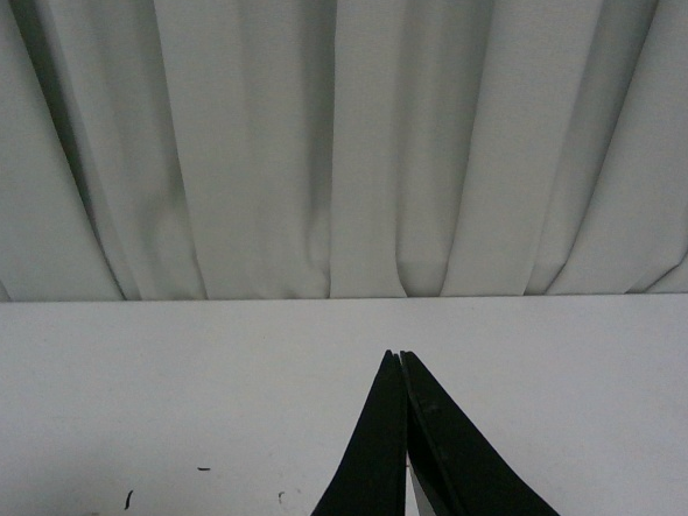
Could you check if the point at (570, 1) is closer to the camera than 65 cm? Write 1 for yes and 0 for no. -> 1
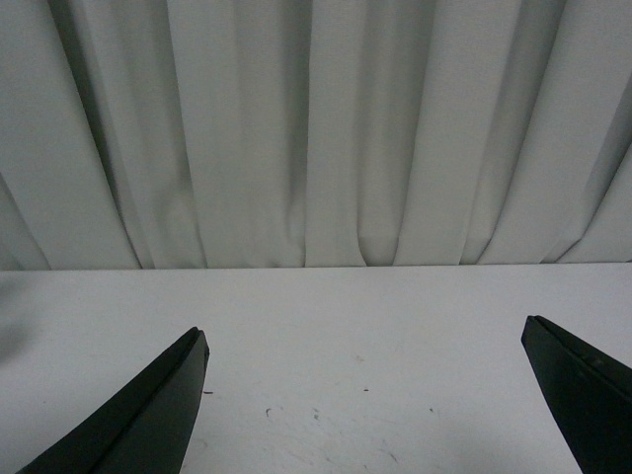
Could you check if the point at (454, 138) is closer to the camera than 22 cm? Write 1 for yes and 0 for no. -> 0
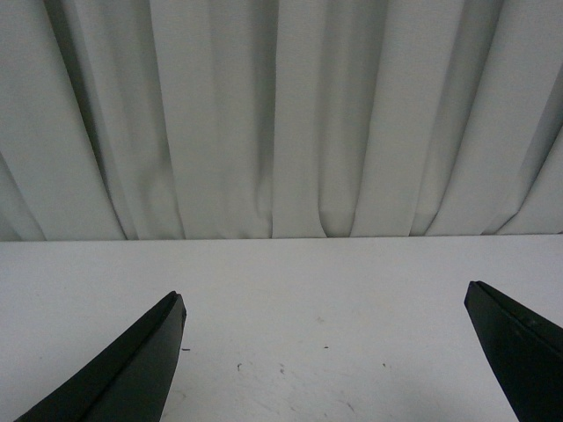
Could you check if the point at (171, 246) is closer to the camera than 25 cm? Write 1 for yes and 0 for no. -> 0
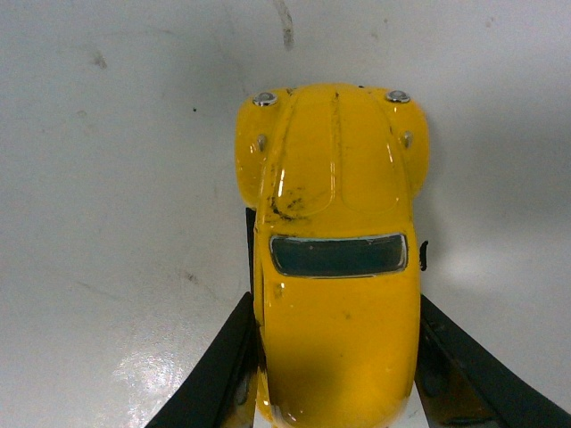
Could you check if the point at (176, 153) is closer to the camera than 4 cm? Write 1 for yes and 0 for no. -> 0
